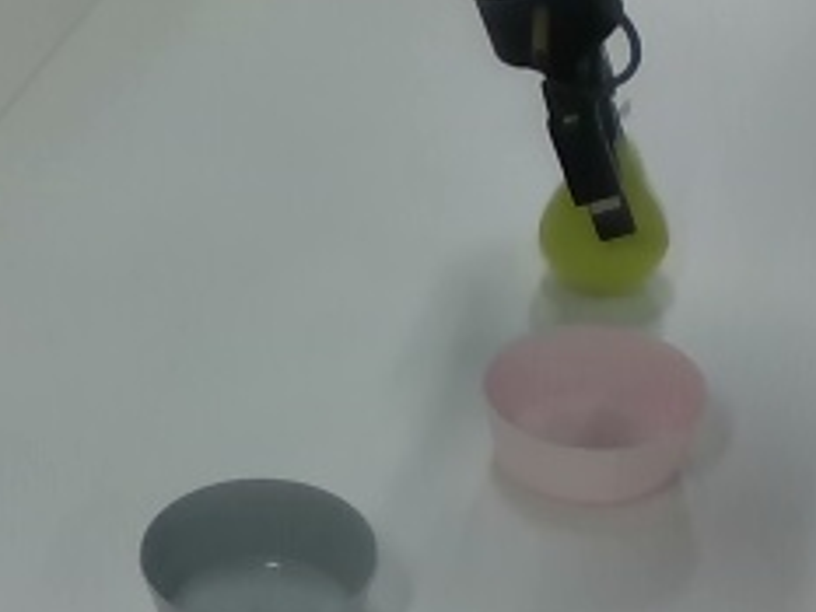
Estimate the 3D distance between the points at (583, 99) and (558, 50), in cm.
3.5
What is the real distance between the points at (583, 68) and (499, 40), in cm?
4.8
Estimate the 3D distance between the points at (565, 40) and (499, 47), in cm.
4.1
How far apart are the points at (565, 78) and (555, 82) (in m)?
0.006
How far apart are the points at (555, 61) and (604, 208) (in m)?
0.10
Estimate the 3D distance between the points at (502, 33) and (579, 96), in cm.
5.5
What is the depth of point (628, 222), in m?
1.22
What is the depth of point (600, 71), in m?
1.19
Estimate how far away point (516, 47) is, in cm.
117.1
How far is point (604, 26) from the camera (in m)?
1.16
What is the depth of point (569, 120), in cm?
116.1
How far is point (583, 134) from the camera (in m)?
1.16
